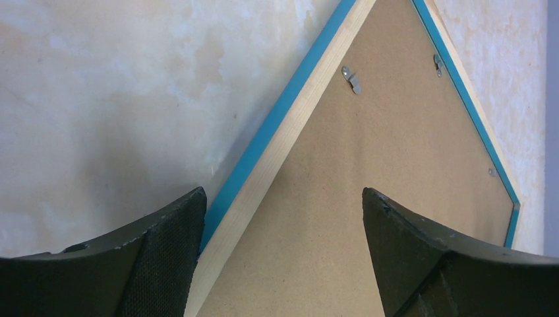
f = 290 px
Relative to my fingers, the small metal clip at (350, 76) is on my right.
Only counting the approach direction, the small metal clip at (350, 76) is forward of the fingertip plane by 4 inches.
